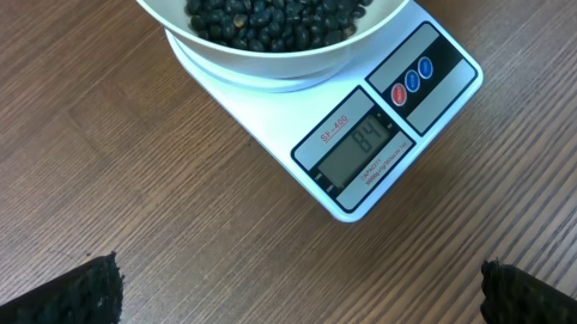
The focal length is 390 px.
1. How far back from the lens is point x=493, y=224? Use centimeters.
Depth: 26.7 centimeters.
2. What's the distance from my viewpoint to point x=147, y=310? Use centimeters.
25.2 centimeters.
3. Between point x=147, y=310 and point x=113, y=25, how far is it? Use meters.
Roughly 0.202 meters.
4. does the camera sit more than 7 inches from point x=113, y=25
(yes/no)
Yes
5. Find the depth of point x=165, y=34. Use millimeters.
Somewhere near 288 millimeters.
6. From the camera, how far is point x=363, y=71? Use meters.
Depth: 0.261 meters.
